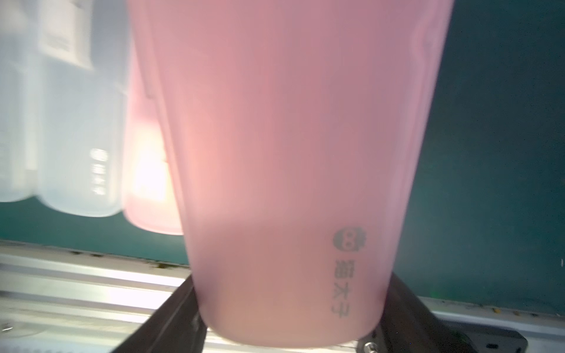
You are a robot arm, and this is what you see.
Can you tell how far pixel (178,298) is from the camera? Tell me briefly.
3.0 in, roughly.
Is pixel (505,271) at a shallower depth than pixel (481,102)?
Nope
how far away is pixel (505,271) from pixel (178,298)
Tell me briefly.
Looks like 13.5 in.
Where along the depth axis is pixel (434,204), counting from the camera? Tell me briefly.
Estimated at 8.3 in.
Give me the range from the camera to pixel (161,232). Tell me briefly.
Its depth is about 7.7 in.
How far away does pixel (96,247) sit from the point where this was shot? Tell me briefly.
About 8.0 in.
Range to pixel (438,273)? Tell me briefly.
The depth is 8.9 in.
